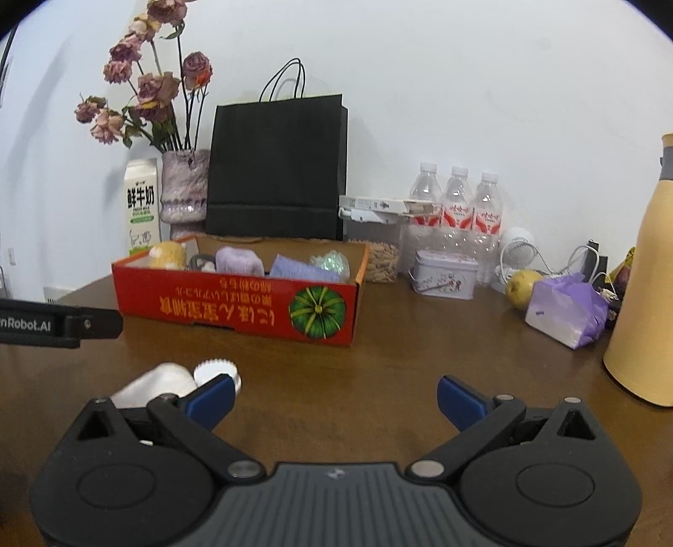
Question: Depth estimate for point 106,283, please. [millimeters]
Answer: Around 481 millimeters.

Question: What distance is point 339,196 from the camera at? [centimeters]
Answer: Around 50.8 centimeters.

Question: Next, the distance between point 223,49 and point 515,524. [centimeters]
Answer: Around 84.6 centimeters.

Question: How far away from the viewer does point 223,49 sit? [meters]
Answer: Around 0.514 meters.

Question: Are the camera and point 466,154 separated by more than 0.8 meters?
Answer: No.

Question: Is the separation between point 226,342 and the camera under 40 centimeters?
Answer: Yes.

